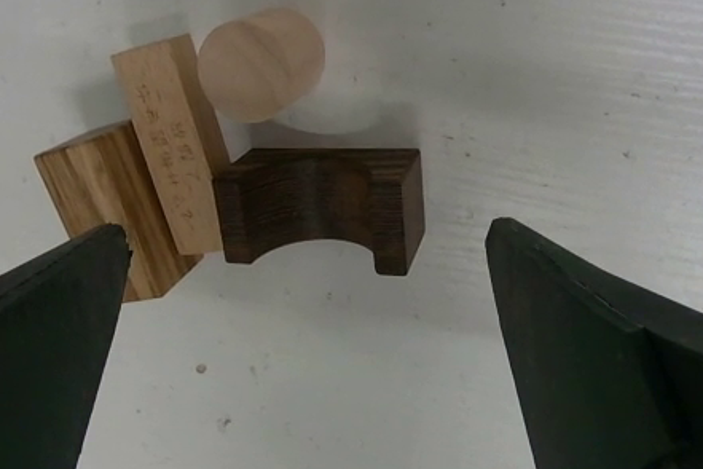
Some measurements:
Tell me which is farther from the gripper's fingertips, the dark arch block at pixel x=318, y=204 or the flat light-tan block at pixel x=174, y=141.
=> the flat light-tan block
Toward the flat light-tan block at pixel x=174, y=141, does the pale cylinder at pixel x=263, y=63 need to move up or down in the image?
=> down
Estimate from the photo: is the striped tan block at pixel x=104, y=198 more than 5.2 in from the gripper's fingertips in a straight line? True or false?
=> false
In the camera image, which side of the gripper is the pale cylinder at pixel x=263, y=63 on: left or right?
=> left
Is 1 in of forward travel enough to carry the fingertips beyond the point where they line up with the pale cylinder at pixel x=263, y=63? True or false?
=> false
